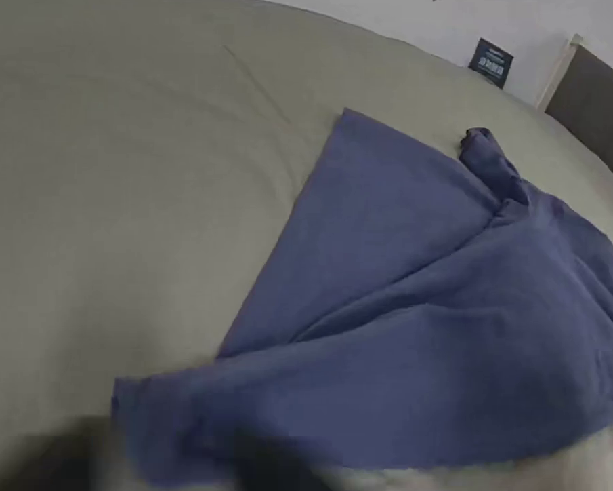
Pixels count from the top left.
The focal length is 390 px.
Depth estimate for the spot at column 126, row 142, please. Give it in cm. Relative to the camera, the spot at column 126, row 142 sits at a depth of 27.7cm.
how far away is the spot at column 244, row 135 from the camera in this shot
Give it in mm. The spot at column 244, row 135 appears at a camera distance of 340mm.
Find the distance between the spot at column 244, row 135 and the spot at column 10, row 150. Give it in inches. The spot at column 10, row 150 lies at a distance from the spot at column 244, row 135 of about 8.0in.
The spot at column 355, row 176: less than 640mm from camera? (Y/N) Y.
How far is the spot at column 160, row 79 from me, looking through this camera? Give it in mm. The distance between the lens and the spot at column 160, row 79 is 370mm.
